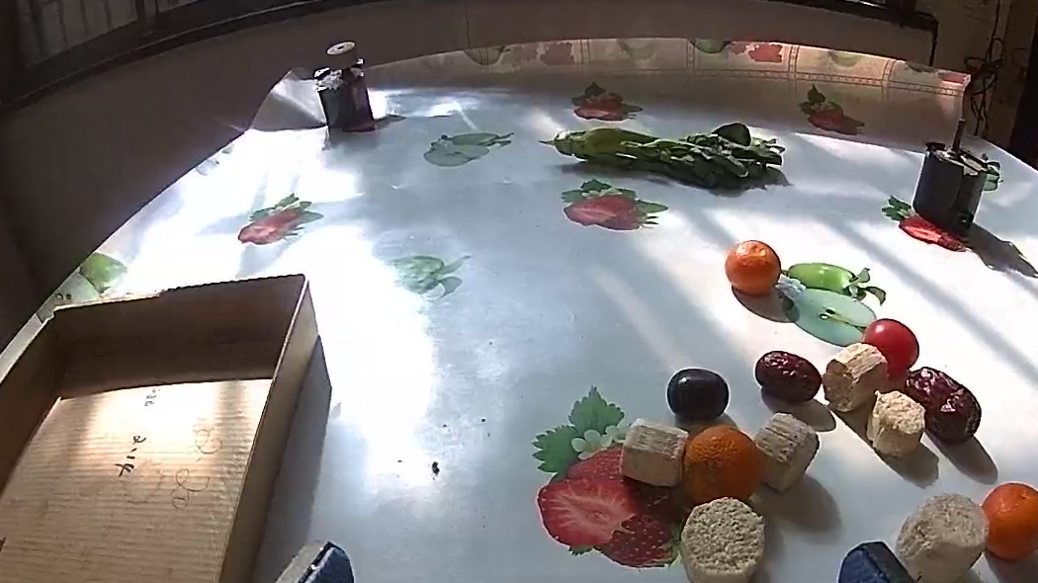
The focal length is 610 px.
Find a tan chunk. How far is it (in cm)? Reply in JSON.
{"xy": [788, 444], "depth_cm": 23.2}
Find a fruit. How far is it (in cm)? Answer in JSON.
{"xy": [1019, 515], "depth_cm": 20.2}
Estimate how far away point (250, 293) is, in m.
0.295
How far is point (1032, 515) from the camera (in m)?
0.199
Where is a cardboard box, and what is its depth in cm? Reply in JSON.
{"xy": [134, 563], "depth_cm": 19.6}
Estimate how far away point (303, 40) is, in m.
1.129
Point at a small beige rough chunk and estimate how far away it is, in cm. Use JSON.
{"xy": [723, 537], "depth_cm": 20.3}
